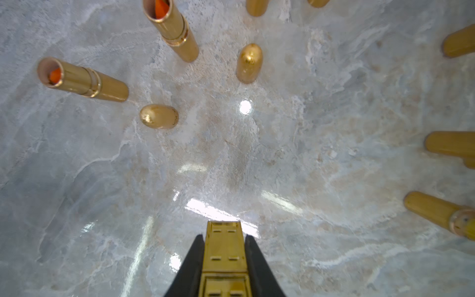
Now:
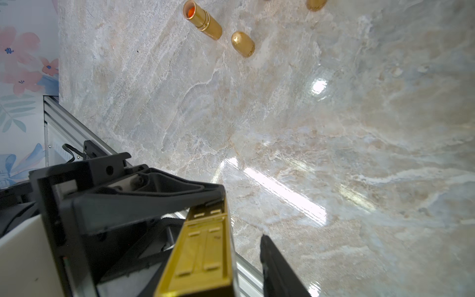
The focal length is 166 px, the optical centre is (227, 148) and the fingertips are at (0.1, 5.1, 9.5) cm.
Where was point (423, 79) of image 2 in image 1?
[354, 162]
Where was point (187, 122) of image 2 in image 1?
[83, 215]
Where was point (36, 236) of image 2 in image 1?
out of view
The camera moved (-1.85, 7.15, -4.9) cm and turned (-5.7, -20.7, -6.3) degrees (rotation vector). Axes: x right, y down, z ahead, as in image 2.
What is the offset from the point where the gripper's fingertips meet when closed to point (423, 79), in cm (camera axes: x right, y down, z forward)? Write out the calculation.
Match in image 1: (354, 162)
Lens distortion: small
Without the rotation = (354, 162) rotated by (5.7, 20.7, 6.3) degrees = (488, 173)
Disparity in y = 173 - 79 = 94 px
Pixels from centre = 173 - 148 = 25 px
Depth = (focal length * move down - pixels from centre * move ahead) / disparity = (166 * 7.15 - 25 * (-4.9)) / 94 = (1186.9 - (-122.5)) / 94 = 1309.4 / 94 = 13.9 cm
Right of the camera ~ 16.5 cm
Down from the camera ~ -5.4 cm
From the fingertips = (right, down, depth) - fingertips = (16.5, -5.4, 13.9) - (0.1, 5.1, 9.5) = (16.4, -10.5, 4.4) cm
Between the fingers? no
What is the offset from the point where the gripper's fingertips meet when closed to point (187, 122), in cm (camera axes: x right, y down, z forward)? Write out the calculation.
Match in image 1: (83, 215)
Lens distortion: small, but non-square pixels can throw off triangulation
Depth ~ 26.9 cm
Right of the camera ~ -6.4 cm
Down from the camera ~ -3.9 cm
From the fingertips = (right, down, depth) - fingertips = (-6.4, -3.9, 26.9) - (0.1, 5.1, 9.5) = (-6.5, -9.0, 17.4) cm
Between the fingers? no
